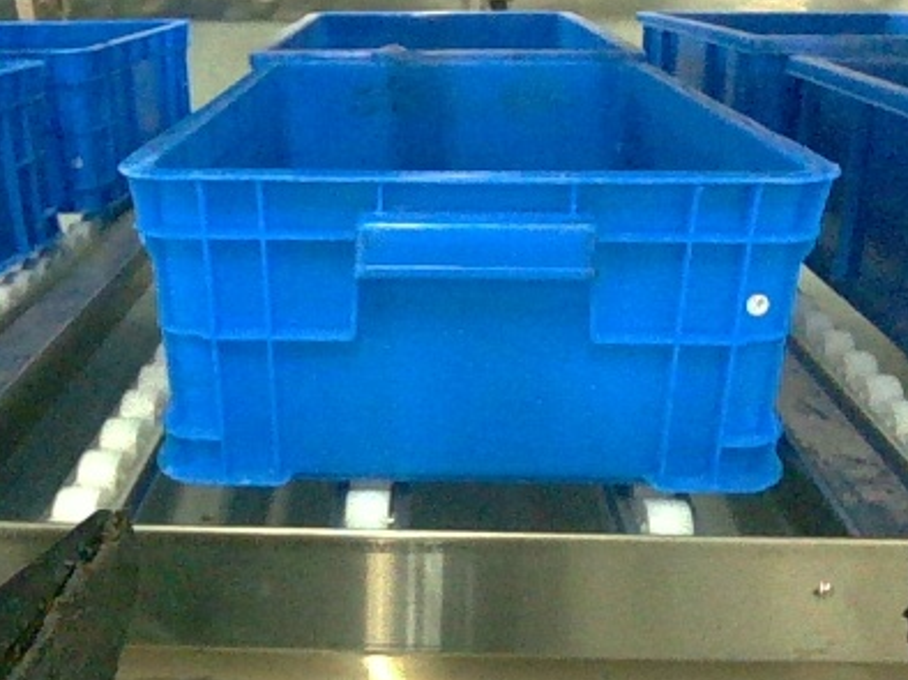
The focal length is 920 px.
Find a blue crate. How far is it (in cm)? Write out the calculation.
Position in the image: (436, 266)
Edges: (156, 267), (797, 275)
Apparent size = sqrt((797 - 156)^2 + (275 - 267)^2) = 641 px
Real size ≈ 28.9 cm
Depth = focal length * real size / apparent size = 920 * 28.9 / 641 = 41.5 cm
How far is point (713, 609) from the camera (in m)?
0.399
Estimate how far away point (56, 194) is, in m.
0.864
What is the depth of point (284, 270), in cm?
41.1
